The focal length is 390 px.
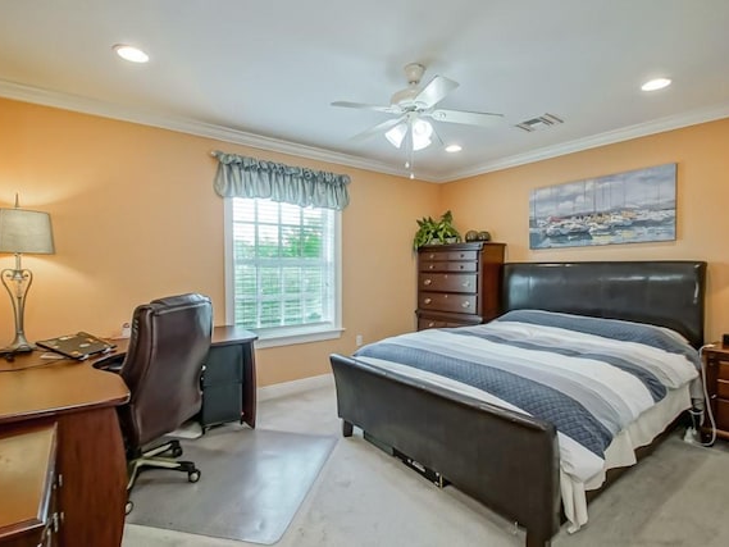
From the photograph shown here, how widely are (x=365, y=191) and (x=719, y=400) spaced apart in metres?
3.67

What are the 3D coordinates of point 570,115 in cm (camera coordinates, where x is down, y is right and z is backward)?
(-132, 174, -324)

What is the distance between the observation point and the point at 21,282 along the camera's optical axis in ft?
9.17

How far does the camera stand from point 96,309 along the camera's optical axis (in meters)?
3.07

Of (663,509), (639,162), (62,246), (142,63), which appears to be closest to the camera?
(663,509)

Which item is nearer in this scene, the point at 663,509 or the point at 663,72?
the point at 663,509

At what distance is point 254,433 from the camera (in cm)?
312

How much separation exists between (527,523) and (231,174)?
11.2ft

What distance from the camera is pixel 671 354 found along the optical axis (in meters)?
2.77

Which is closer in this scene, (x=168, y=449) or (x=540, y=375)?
(x=540, y=375)

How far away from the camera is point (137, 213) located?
3.24 m

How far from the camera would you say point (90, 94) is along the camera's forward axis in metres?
2.91

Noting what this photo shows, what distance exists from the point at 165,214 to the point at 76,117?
35.4 inches

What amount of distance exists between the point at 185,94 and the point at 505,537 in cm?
343

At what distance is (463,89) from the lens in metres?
2.75

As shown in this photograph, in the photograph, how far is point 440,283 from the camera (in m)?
4.80

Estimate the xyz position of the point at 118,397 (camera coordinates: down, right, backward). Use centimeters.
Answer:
(49, -97, -157)

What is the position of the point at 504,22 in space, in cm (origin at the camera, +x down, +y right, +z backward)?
(-130, 73, -201)

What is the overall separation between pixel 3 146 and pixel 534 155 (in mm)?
4604

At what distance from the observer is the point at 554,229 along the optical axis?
413cm

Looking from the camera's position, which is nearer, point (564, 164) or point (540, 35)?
point (540, 35)

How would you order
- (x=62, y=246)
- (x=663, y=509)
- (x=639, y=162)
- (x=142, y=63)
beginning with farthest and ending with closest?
(x=639, y=162)
(x=62, y=246)
(x=142, y=63)
(x=663, y=509)

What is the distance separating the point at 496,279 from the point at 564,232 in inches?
34.6
